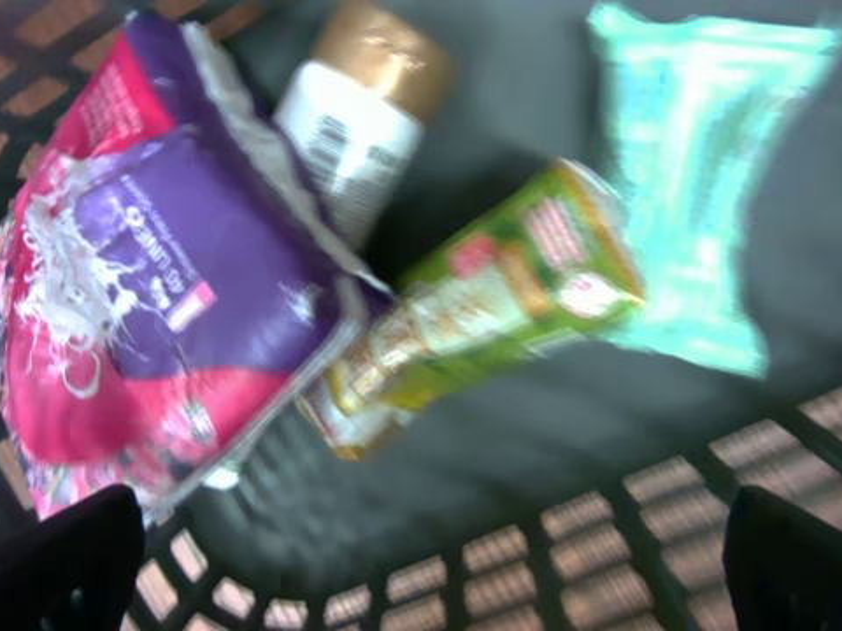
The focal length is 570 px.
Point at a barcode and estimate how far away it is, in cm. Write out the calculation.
Position in the image: (328, 141)
Edge pixels: (315, 183), (336, 119)
Span in the image = √((336 − 315)² + (183 − 119)²) = 67 px
True span ≈ 2.3 cm
Depth = focal length × true span / span in the image = 570 × 2.3 / 67 = 19.6 cm
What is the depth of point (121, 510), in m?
0.09
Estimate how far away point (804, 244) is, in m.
0.23
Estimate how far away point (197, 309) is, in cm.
15.2
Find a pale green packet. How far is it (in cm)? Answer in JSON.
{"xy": [711, 77], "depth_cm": 19.4}
